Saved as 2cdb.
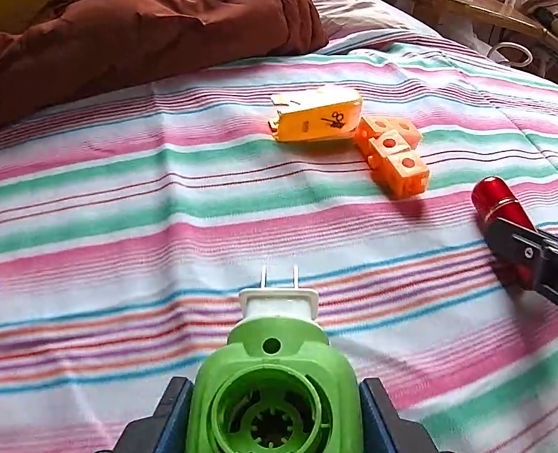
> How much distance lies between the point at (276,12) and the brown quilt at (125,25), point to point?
5.7 inches
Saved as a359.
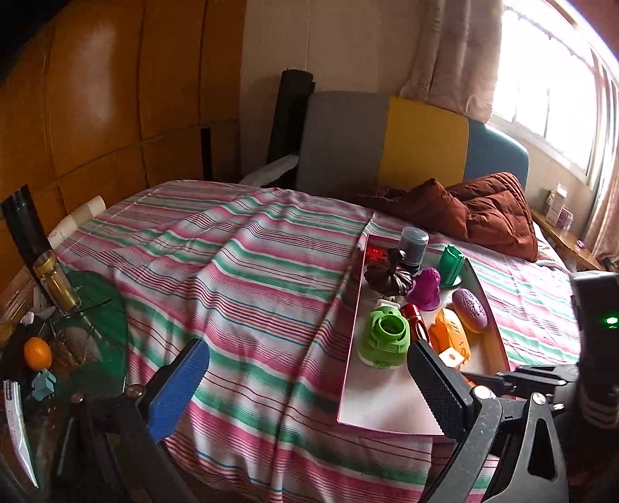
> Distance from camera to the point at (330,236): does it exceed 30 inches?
no
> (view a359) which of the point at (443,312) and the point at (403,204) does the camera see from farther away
the point at (403,204)
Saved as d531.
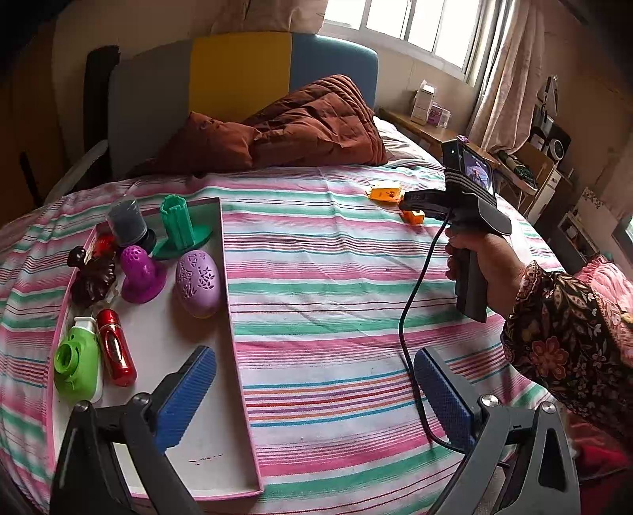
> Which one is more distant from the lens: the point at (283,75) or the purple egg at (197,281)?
the point at (283,75)
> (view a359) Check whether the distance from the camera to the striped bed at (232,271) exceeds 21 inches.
no
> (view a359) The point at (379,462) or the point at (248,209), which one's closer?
the point at (379,462)
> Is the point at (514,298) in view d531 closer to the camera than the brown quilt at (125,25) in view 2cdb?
yes
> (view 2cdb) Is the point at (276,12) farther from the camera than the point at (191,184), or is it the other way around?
the point at (276,12)
